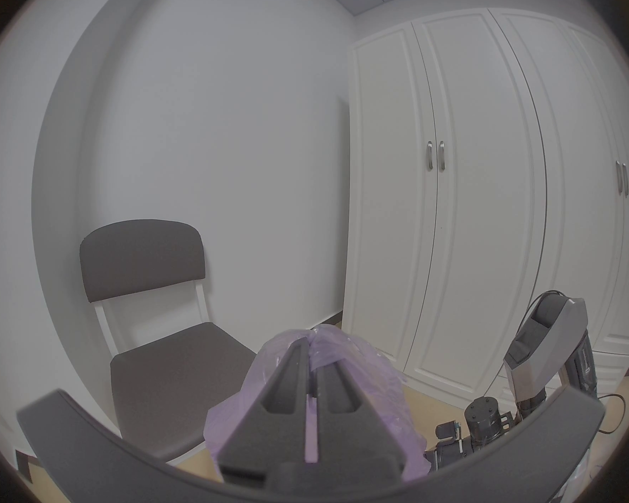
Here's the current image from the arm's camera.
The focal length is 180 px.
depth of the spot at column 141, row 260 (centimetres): 39
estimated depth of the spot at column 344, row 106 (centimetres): 102
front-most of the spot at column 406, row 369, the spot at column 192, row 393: spot at column 192, row 393
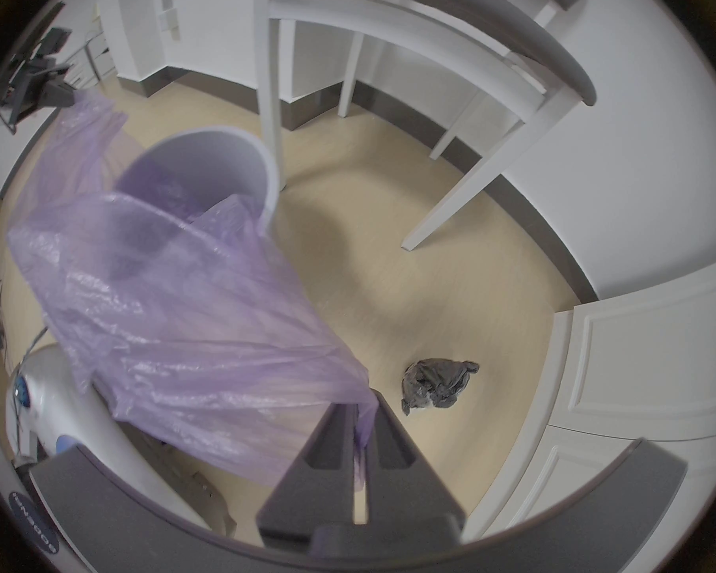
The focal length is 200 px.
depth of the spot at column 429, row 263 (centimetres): 48
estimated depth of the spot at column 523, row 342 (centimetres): 50
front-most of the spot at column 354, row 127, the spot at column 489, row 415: spot at column 489, row 415
